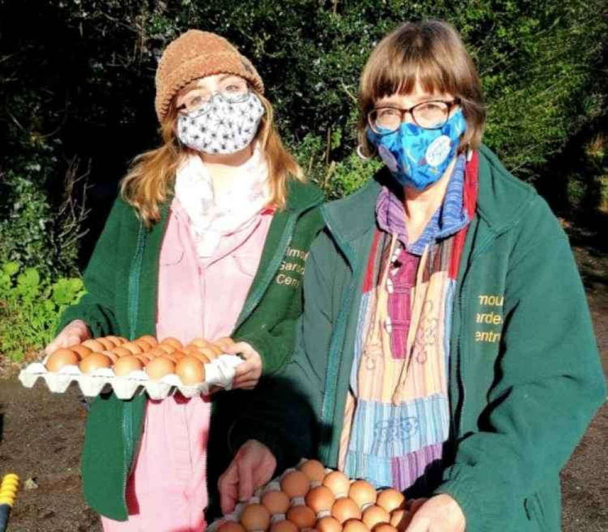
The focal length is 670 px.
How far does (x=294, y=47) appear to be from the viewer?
7.76 m

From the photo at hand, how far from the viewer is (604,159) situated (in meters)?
18.3

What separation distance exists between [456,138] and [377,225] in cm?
35

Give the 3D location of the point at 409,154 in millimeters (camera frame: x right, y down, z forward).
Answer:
(311, -330, 1978)

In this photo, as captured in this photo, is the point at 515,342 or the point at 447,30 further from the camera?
the point at 447,30

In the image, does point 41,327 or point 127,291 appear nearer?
point 127,291

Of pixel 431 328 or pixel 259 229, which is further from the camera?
pixel 259 229

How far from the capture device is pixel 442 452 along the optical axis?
72.1 inches

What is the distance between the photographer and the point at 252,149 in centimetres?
275

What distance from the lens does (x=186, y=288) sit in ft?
7.97

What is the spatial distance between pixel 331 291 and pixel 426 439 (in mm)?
536

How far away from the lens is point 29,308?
6.45 metres

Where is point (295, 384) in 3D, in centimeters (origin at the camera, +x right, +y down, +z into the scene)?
(-3, 37, 212)

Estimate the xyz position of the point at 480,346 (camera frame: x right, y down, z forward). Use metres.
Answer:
(0.46, 0.21, 1.75)

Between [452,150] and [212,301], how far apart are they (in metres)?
1.01

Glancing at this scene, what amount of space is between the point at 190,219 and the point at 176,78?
0.52 meters

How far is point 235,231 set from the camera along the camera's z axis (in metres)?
2.50

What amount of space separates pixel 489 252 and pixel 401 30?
746 mm

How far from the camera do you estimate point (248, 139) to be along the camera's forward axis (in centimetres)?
263

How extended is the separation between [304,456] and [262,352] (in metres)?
0.36

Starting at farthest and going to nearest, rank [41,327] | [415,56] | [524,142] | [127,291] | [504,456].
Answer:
[524,142]
[41,327]
[127,291]
[415,56]
[504,456]

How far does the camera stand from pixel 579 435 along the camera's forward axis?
1.68 metres

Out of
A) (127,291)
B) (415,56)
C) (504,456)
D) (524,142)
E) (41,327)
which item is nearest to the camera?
(504,456)
